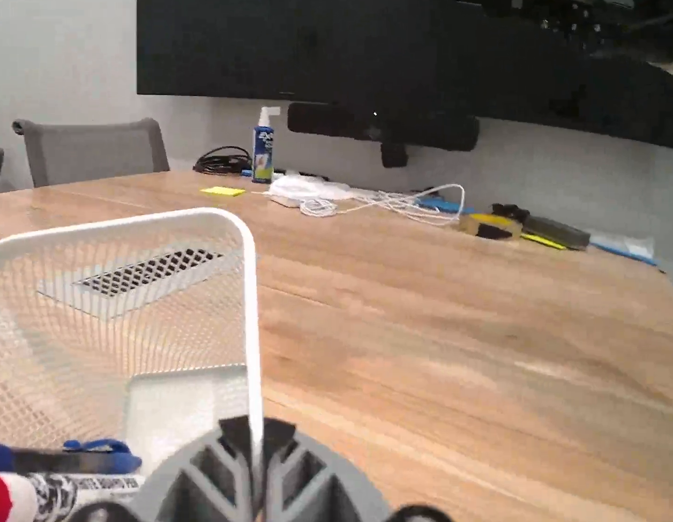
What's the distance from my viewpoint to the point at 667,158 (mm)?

989mm

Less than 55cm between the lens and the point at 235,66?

no

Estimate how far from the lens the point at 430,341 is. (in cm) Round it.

40cm

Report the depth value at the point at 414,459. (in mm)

254mm

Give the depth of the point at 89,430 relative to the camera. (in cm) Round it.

18cm

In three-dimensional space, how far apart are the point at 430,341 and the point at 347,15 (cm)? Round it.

92cm

